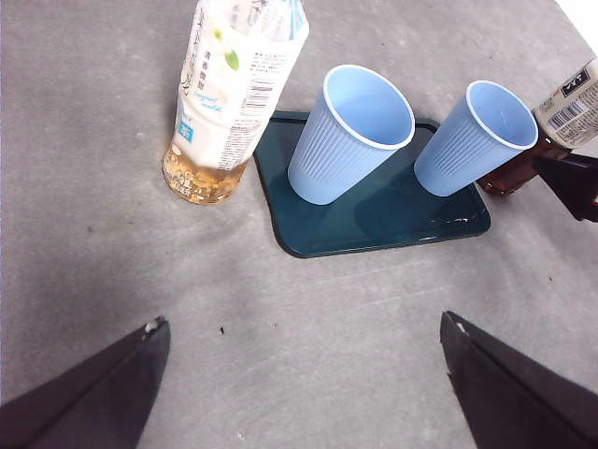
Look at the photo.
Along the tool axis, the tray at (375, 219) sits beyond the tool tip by 11.6 inches.
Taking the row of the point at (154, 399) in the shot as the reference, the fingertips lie above it.
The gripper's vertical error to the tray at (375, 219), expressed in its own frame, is 2.8 inches down.
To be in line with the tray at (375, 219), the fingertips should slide 2.7 inches to the right.
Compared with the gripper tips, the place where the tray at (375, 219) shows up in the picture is higher.
